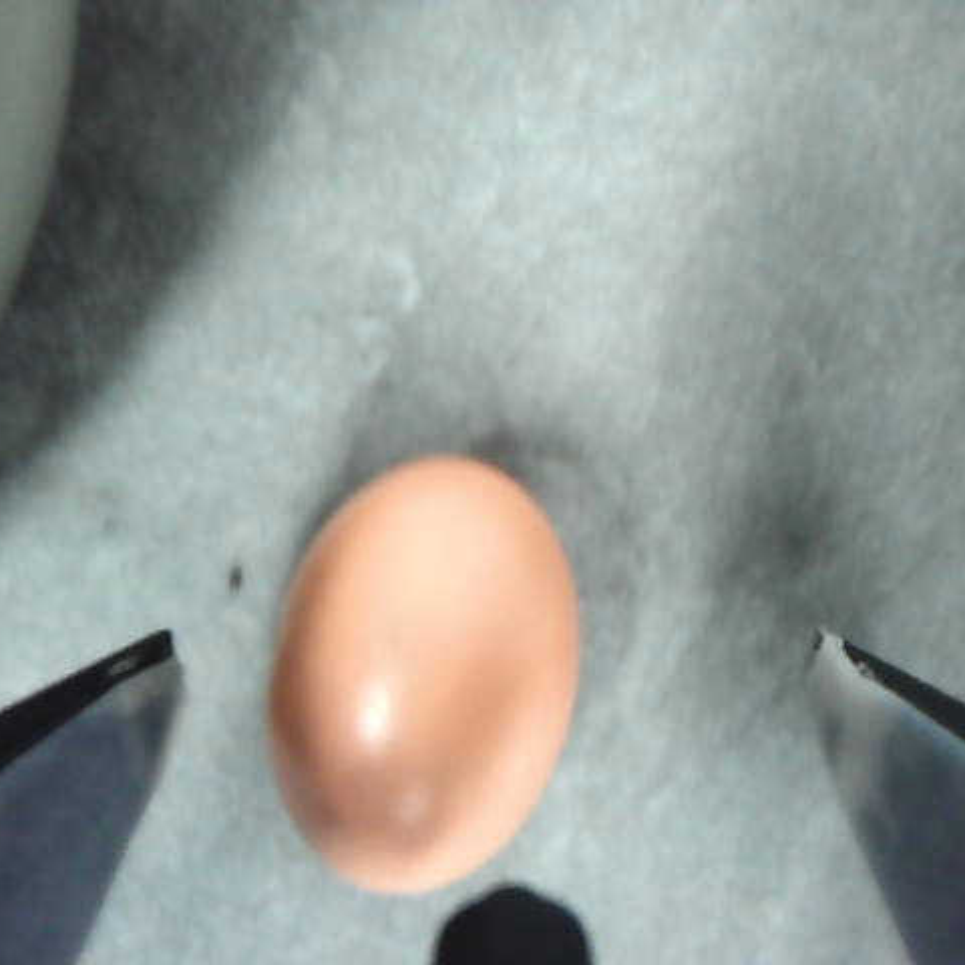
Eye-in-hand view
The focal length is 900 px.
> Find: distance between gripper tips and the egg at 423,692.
1.7 cm.
